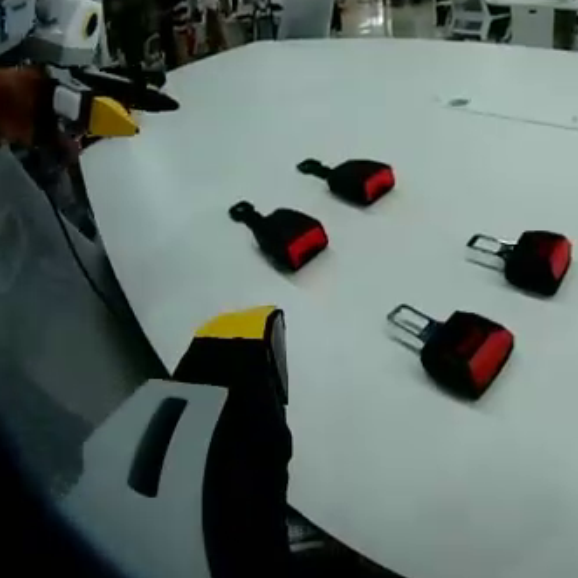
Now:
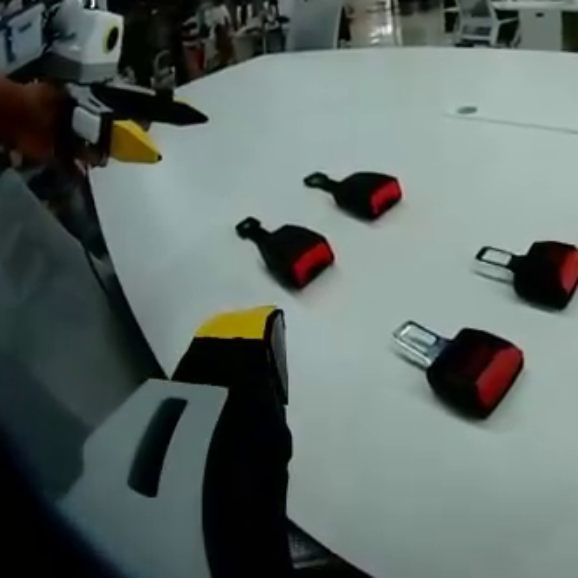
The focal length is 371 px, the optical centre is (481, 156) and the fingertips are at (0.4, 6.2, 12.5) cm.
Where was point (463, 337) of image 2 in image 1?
[455, 320]
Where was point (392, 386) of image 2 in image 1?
[386, 369]
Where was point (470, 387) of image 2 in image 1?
[464, 367]
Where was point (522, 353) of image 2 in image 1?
[513, 336]
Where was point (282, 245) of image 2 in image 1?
[275, 228]
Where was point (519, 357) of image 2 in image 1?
[510, 340]
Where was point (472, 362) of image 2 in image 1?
[464, 344]
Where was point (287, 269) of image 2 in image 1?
[281, 252]
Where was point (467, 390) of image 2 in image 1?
[460, 370]
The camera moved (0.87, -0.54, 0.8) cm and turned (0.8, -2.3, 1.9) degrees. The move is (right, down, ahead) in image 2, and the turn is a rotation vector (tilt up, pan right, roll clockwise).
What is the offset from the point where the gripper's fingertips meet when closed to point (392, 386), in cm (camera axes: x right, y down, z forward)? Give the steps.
Match in image 1: (386, 369)
Lens distortion: too large to triangulate
Estimated depth ~ 21.1 cm
Right of the camera ~ -6.1 cm
Down from the camera ~ 15.6 cm
Offset = (right, down, depth) - fingertips = (-6.1, 15.6, 21.1) - (0.4, 6.2, 12.5) = (-6.5, 9.4, 8.6) cm
If I closed now, would that point be between the fingertips? no
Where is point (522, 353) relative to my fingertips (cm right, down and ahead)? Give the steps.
Match in image 1: (513, 336)
Lens distortion: too large to triangulate
Estimated depth ~ 22.0 cm
Right of the camera ~ 2.7 cm
Down from the camera ~ 13.1 cm
Offset = (right, down, depth) - fingertips = (2.7, 13.1, 22.0) - (0.4, 6.2, 12.5) = (2.3, 6.9, 9.5) cm
If I closed now, would that point be between the fingertips? no
